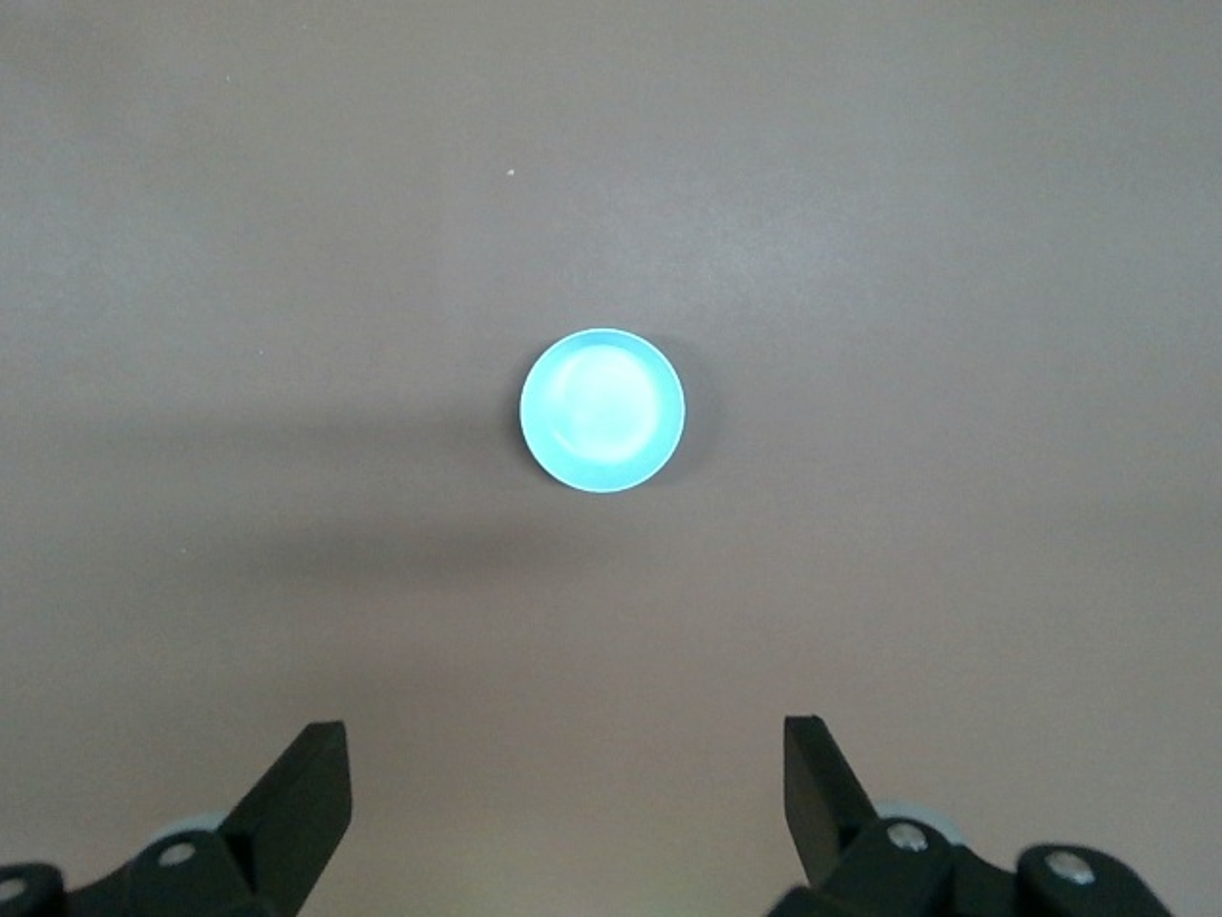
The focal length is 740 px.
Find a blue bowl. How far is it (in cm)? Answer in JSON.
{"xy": [600, 392], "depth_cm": 57.4}
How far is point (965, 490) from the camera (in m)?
0.598
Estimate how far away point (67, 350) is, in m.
0.565
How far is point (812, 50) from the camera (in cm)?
53.8
